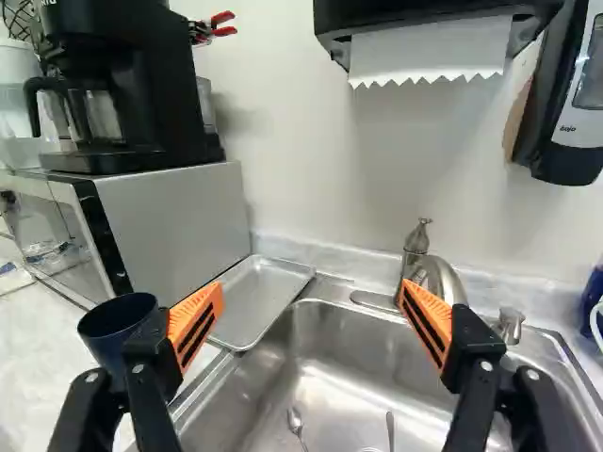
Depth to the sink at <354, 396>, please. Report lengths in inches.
Approximately 21.6 in.
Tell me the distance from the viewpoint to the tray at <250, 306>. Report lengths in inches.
I'd say 21.6 in.
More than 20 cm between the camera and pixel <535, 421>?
no
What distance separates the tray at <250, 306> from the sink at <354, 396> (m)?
It comes to 0.339 m.
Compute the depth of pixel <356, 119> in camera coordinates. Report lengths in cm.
It's about 53.2 cm away.
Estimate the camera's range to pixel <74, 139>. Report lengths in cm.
Roughly 46.8 cm.
